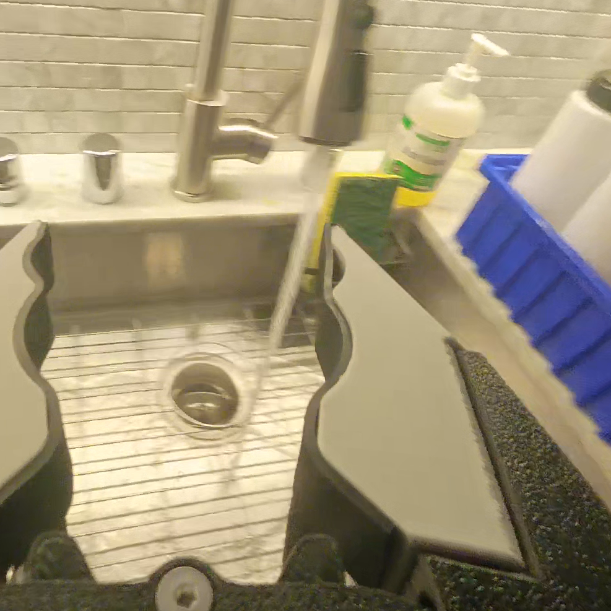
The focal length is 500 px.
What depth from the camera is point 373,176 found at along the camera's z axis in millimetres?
601

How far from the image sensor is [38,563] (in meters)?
0.055

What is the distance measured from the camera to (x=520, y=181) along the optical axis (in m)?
0.571

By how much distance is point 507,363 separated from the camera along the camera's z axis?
59.2 cm

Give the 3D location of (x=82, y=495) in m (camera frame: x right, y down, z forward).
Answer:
(-0.231, 0.193, 0.480)

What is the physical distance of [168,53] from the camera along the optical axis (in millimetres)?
502

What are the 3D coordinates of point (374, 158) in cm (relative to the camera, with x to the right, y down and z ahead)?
(8.2, -20.7, 71.8)

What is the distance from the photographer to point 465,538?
69 millimetres

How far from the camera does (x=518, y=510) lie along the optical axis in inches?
2.91

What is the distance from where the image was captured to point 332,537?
0.077 m

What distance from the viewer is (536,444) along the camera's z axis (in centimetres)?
8.4
